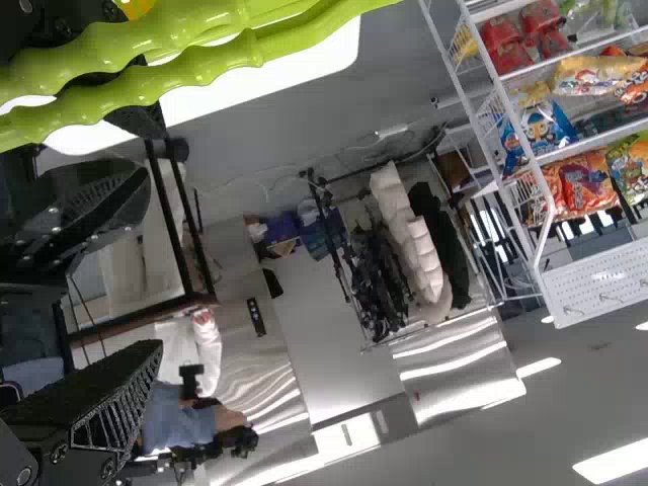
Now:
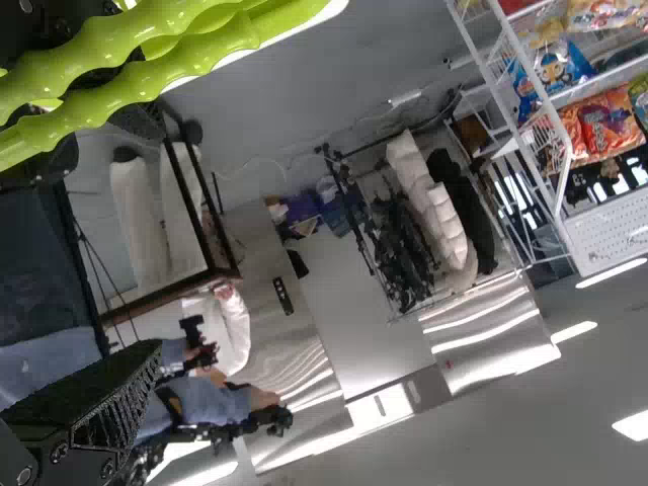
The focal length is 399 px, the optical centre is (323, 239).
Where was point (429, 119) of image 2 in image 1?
[413, 153]
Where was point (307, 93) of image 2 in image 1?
[297, 120]
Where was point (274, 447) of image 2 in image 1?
[235, 471]
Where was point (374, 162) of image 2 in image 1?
[356, 190]
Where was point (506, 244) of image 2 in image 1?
[480, 279]
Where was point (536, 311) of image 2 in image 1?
[503, 343]
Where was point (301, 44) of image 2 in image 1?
hidden
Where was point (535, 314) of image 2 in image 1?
[502, 346]
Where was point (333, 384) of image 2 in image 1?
[300, 406]
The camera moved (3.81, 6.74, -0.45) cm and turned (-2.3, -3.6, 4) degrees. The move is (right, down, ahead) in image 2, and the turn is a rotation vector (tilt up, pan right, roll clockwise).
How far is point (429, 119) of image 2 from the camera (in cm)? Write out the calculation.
In image 1: (413, 153)
Lens distortion: small
Corrected for the turn = (413, 153) rotated by (2.3, 3.6, -4) degrees = (434, 127)
Shift in y = 127 − 119 = 8 px, too small to triangulate
Depth ≈ 361.2 cm
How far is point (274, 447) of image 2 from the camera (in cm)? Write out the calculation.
In image 1: (235, 471)
Lens distortion: small
Corrected for the turn = (235, 471) rotated by (2.3, 3.6, -4) degrees = (278, 452)
Shift in y = 452 − 447 = 5 px, too small to triangulate
Depth ≈ 374.1 cm
